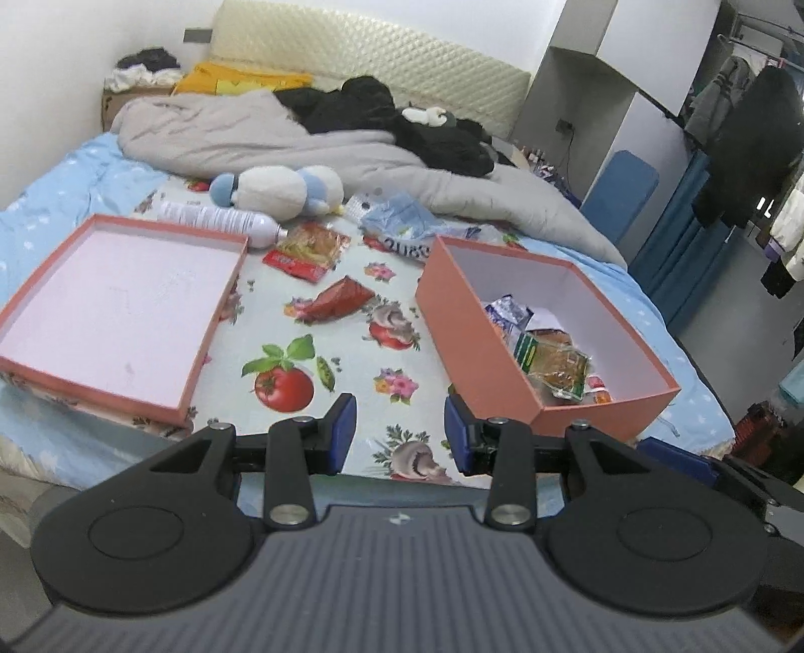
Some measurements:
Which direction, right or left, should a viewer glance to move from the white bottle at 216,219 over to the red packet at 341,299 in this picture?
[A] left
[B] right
B
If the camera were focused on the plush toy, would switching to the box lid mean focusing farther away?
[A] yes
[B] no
B
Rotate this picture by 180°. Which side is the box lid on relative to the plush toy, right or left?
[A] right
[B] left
A
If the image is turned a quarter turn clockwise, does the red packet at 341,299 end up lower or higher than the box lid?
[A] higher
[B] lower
B
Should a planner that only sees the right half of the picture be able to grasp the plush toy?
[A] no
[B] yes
A
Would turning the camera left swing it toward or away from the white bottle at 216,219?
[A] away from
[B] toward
B
